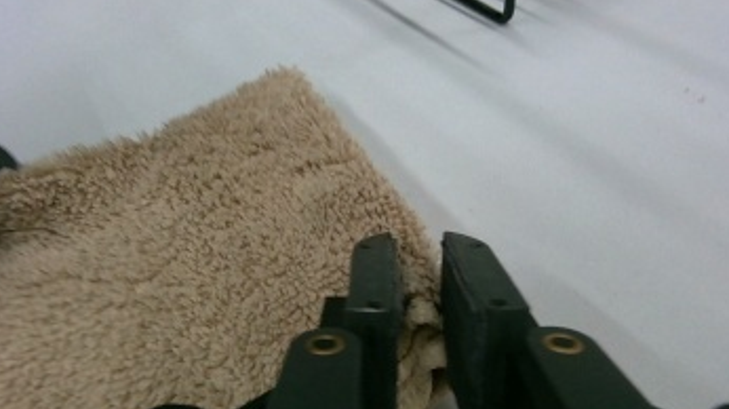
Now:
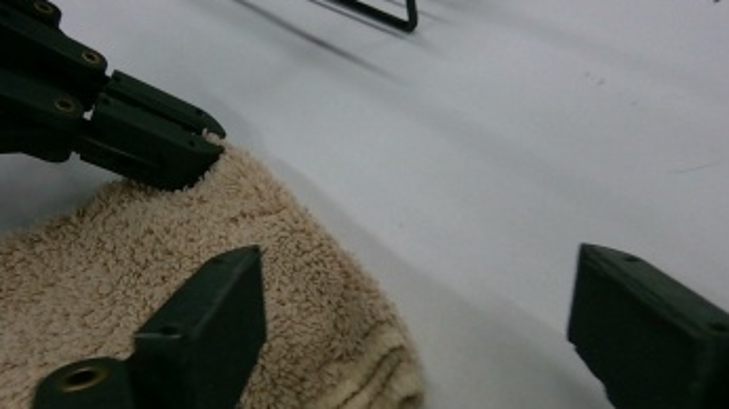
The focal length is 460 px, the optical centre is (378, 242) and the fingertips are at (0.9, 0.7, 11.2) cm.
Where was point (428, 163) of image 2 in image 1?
[505, 154]
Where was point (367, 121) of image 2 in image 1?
[447, 104]
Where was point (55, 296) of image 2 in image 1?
[119, 224]
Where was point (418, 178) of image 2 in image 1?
[492, 167]
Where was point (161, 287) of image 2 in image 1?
[223, 231]
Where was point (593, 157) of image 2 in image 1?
[682, 173]
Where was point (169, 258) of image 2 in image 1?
[236, 205]
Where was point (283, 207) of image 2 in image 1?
[351, 157]
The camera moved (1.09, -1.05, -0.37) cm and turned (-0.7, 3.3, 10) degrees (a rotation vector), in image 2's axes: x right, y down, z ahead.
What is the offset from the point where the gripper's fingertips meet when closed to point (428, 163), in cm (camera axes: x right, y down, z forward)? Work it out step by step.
Match in image 1: (505, 154)
Lens distortion: small
With the camera's turn undone = (505, 154) rotated by (0.7, -3.3, -10) degrees = (460, 131)
Shift in x = 460 − 428 = 32 px
Pixels from centre = 460 − 378 = 82 px
Depth = (focal length × move right − pixels from centre × move ahead) ÷ shift = (460 × 1.09 − 82 × (-0.37)) ÷ 32 = (501.4 − (-30.34)) ÷ 32 = 531.74 ÷ 32 = 16.6 cm
Right of the camera = (x − centre x) × depth ÷ focal length = (428 − 378) × 16.6 ÷ 460 = 1.8 cm
Down from the camera = (y − centre y) × depth ÷ focal length = (163 − 242) × 16.6 ÷ 460 = -2.9 cm
From the fingertips = (right, down, depth) − fingertips = (1.8, -2.9, 16.6) − (0.9, 0.7, 11.2) = (0.9, -3.6, 5.4) cm
Between the fingers? no
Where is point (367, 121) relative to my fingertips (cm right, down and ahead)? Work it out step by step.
Match in image 1: (447, 104)
Lens distortion: small
With the camera's turn undone = (447, 104) rotated by (0.7, -3.3, -10) degrees = (395, 91)
Shift in y = 91 − 121 = -30 px
Pixels from centre = 91 − 242 = -151 px
Depth = (focal length × move down − pixels from centre × move ahead) ÷ shift = (460 × (-1.05) − (-151) × (-0.37)) ÷ (-30) = (-483 − 55.87) ÷ (-30) = -538.87 ÷ (-30) = 18.0 cm
Right of the camera = (x − centre x) × depth ÷ focal length = (367 − 378) × 18.0 ÷ 460 = -0.4 cm
Down from the camera = (y − centre y) × depth ÷ focal length = (121 − 242) × 18.0 ÷ 460 = -4.7 cm
From the fingertips = (right, down, depth) − fingertips = (-0.4, -4.7, 18.0) − (0.9, 0.7, 11.2) = (-1.3, -5.4, 6.8) cm
Between the fingers? no
